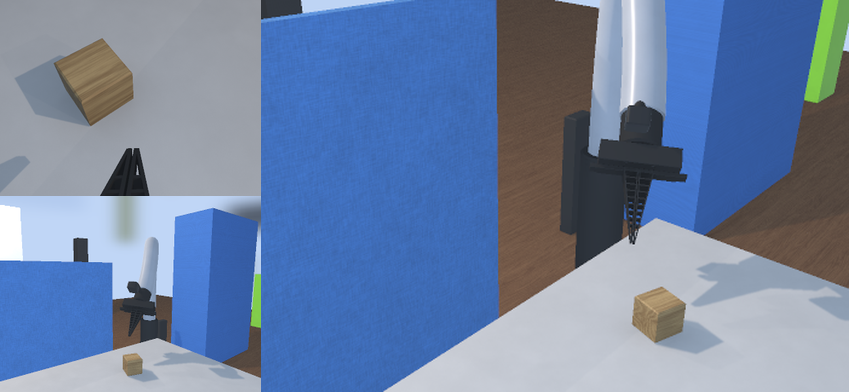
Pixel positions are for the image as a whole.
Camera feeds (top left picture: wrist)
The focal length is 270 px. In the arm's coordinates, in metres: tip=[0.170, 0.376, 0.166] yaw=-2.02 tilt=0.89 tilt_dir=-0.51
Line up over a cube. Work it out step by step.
Cube: pixel (96, 81)
Where the gripper would land if lowered straight down: (135, 183)
Gap right in the picture ≈ -0.029 m
Gap up in the picture ≈ 0.060 m
Picture right, in the arm's axes = (cos(yaw), sin(yaw)) = (cos(-2.02), sin(-2.02)) = (-0.434, -0.901)
Picture up, in the arm's axes = (-sin(yaw), cos(yaw)) = (0.901, -0.434)
Move = gap right × picture right + gap up × picture up = -0.029 × (-0.434, -0.901) + 0.060 × (0.901, -0.434) = (0.067, 0.000) m
Goal = tip + move = (0.170, 0.376) + (0.067, 0.000) = (0.237, 0.376) m
Distance to move = √(0.067² + 0.000²) = 0.067 m
Already lined up (within 0.02 m)? 0.067 ≥ 0.02, so no
